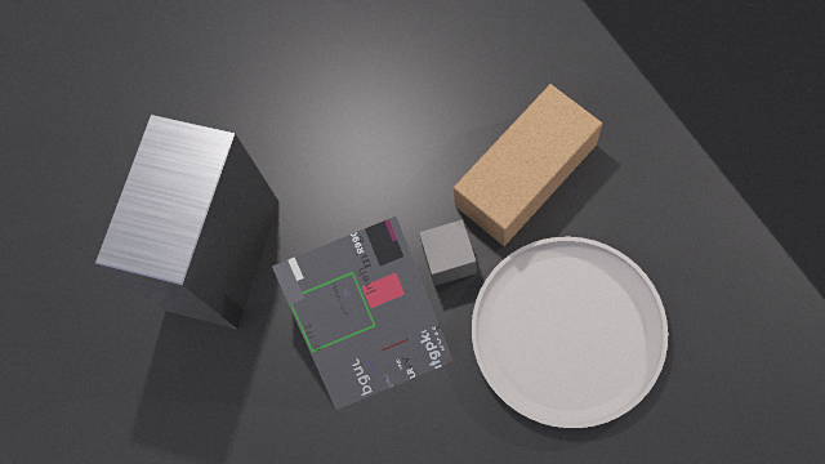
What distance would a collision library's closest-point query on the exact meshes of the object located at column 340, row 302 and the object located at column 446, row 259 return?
0.008 meters

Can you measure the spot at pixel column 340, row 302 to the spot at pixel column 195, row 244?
0.116 meters

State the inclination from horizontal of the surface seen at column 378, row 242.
35 deg

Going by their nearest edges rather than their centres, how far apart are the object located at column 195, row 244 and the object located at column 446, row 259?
0.113 meters

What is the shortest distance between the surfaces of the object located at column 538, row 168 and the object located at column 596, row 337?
0.009 meters

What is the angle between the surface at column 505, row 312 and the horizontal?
0 deg

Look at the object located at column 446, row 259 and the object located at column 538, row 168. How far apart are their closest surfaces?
0.011 meters

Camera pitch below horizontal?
72 deg

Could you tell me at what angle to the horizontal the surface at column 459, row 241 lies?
0 deg

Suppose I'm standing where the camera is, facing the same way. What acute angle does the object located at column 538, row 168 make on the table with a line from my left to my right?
48 deg

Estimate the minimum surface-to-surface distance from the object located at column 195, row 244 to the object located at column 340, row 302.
0.029 meters

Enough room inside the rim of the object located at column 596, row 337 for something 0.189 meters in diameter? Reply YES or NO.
NO

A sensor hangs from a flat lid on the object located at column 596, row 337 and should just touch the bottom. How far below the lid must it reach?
0.008 meters

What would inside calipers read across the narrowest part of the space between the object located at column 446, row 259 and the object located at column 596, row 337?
0.010 meters

